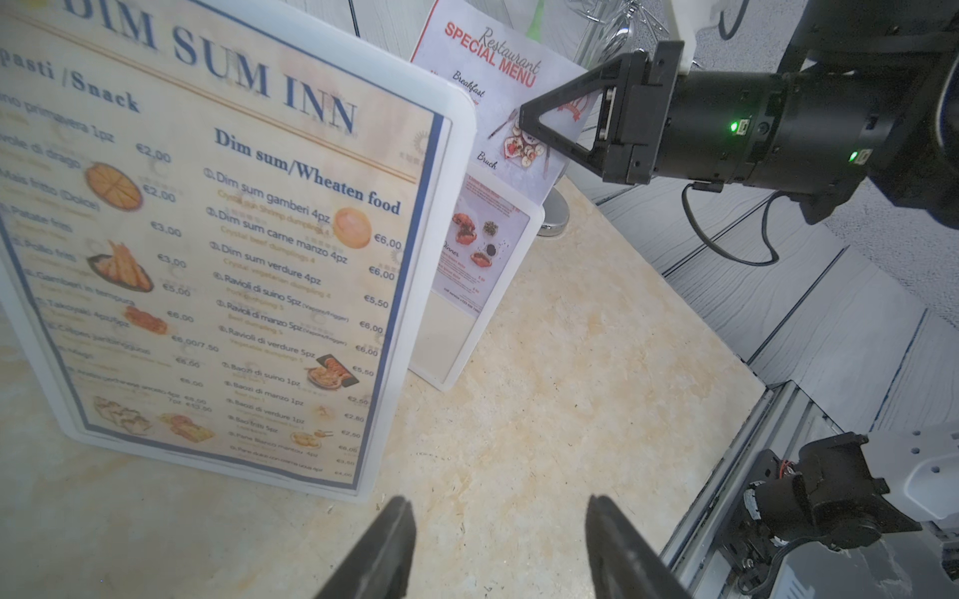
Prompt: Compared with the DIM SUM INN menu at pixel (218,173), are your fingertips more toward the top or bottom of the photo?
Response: bottom

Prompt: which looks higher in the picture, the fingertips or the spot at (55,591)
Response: the fingertips

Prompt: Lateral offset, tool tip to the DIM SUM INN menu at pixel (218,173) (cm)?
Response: left by 12.4

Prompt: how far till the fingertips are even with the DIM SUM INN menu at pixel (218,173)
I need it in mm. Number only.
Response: 100

